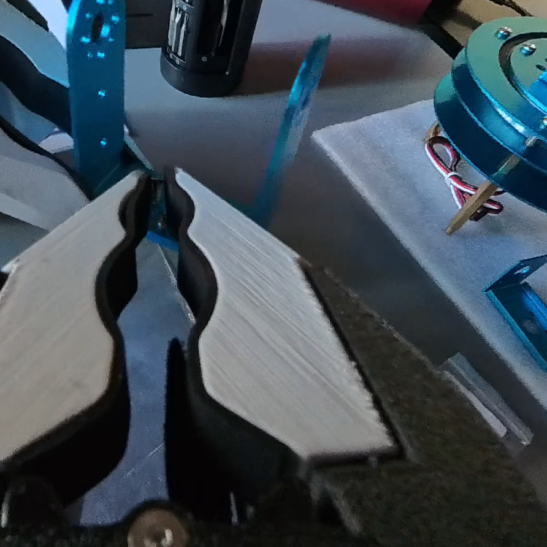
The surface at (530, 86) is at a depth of 245 millimeters.
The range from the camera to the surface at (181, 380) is 207 millimeters.
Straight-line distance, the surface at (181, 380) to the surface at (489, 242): 183 millimeters.
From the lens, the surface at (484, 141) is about 250 millimeters away.
